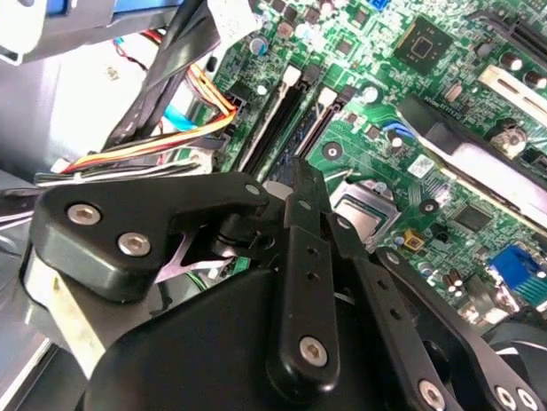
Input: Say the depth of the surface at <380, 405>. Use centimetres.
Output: 6.7 cm
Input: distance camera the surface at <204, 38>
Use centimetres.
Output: 12.1 cm
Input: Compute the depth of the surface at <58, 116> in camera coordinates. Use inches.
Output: 9.1 in
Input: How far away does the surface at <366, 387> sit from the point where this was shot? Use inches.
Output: 2.7 in
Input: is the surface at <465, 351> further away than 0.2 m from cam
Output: no
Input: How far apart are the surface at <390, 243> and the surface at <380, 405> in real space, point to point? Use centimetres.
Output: 18.3 cm
